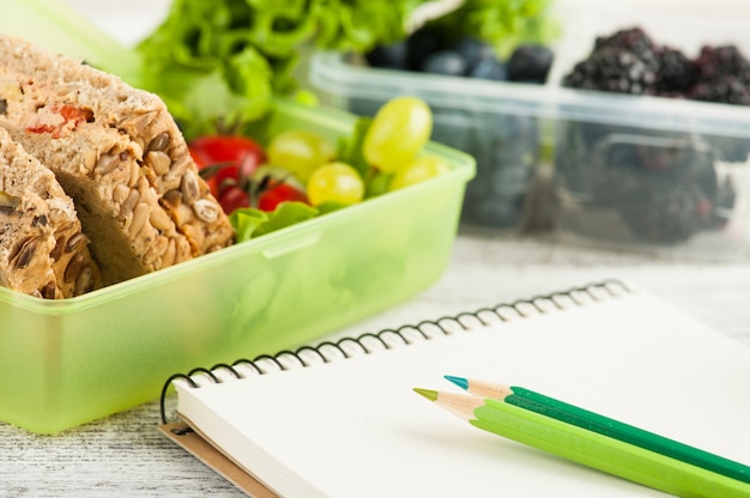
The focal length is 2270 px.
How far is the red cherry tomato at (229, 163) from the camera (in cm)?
60.8
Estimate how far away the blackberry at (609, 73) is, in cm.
61.4
